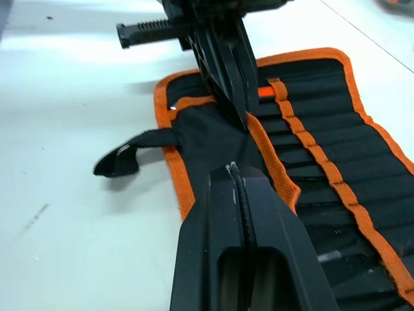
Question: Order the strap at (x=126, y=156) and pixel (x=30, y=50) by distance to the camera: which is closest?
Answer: The strap at (x=126, y=156) sits closer.

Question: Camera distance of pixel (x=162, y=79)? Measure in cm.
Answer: About 18.8 centimeters.

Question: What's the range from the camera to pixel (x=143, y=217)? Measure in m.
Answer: 0.132 meters.

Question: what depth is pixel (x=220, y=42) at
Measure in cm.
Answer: About 16.2 centimeters from the camera.

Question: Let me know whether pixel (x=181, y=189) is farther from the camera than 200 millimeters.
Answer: No.

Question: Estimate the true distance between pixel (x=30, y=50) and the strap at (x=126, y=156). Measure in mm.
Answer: Close to 140 millimeters.

